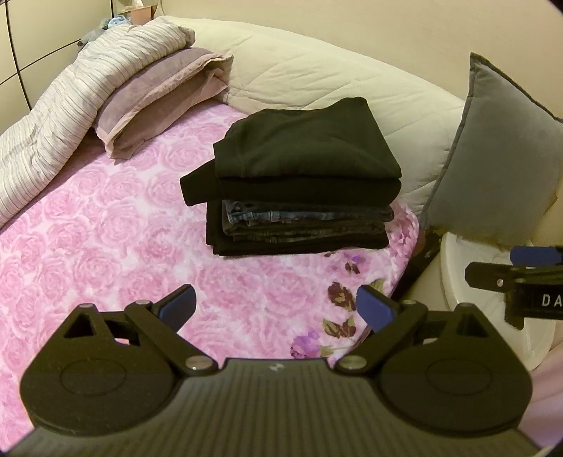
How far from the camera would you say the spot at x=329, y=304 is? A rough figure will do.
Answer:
453 millimeters
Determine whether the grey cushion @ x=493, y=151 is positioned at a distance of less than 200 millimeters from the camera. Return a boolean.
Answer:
False
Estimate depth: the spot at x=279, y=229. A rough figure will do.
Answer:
451 millimeters
